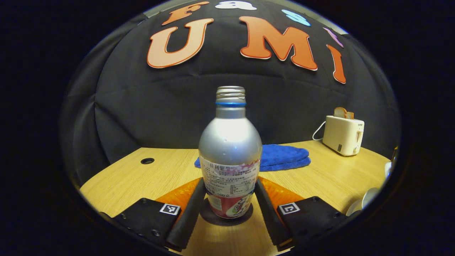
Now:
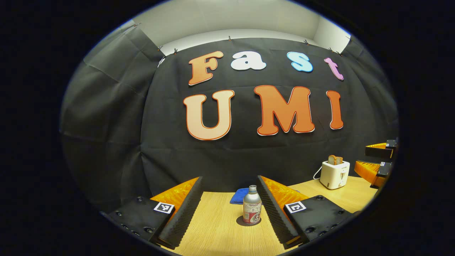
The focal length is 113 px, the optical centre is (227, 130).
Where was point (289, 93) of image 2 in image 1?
[284, 28]
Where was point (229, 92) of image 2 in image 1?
[207, 20]
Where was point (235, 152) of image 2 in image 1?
[205, 80]
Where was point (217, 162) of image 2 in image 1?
[179, 97]
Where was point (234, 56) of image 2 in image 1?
[220, 2]
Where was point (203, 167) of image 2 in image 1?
[159, 108]
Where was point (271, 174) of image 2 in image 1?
[260, 119]
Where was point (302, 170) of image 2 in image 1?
[300, 121]
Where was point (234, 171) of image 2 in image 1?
[203, 112]
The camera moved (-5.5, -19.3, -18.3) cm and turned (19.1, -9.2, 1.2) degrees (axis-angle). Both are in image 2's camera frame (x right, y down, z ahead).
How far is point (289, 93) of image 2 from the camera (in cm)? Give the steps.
In image 1: (284, 28)
Lens distortion: too large to triangulate
Estimated depth ≈ 56.2 cm
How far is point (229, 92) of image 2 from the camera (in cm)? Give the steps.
In image 1: (207, 20)
Lens distortion: too large to triangulate
Estimated depth ≈ 60.1 cm
